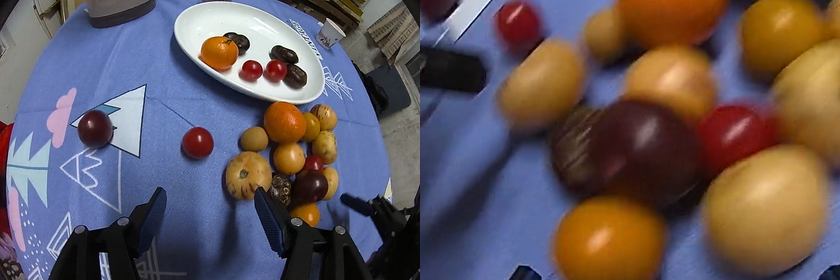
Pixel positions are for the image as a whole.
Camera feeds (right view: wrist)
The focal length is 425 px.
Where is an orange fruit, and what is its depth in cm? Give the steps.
Location: (610, 247)
Opposite edges: (552, 250), (664, 250)
Apparent size = 664 − 552 = 112 px
True size ≈ 3.8 cm
Depth = focal length × true size ÷ apparent size = 425 × 3.8 ÷ 112 = 14.4 cm
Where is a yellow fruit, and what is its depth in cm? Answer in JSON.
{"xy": [766, 211], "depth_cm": 12.9}
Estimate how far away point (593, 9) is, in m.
0.233
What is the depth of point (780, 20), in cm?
16.4
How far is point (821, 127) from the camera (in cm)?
14.1
